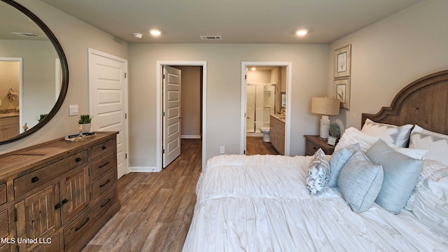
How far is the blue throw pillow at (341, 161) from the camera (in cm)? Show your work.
Endpoints: (358, 143), (329, 187)
Actual span ~ 42.6 cm
Span in the image = sqrt((358 - 329)**2 + (187 - 143)**2) = 53 px
Focal length ~ 230 px
Depth = focal length * actual span / span in the image = 230 * 42.6 / 53 = 184.9 cm
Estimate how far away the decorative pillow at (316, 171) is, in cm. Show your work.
Endpoints: (321, 148), (314, 195)
Actual span ~ 35.2 cm
Span in the image = sqrt((321 - 314)**2 + (195 - 148)**2) = 48 px
Depth = focal length * actual span / span in the image = 230 * 35.2 / 48 = 168.7 cm
